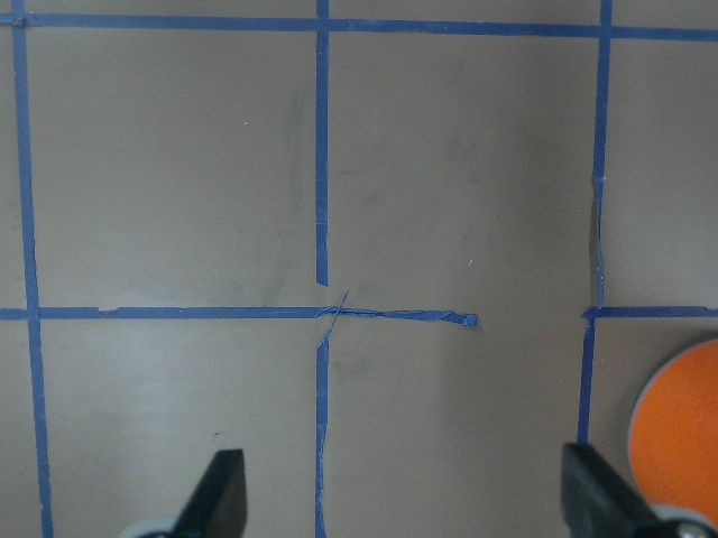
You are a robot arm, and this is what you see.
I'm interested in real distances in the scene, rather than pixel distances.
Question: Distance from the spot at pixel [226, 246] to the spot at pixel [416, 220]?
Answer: 16.3 cm

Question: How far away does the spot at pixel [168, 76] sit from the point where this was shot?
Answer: 42.2 cm

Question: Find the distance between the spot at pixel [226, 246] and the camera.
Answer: 44.0 cm

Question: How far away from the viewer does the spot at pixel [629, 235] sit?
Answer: 45.4 cm

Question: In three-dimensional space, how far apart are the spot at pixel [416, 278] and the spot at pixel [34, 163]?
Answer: 33.1 cm

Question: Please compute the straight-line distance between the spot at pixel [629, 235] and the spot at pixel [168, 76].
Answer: 41.2 cm

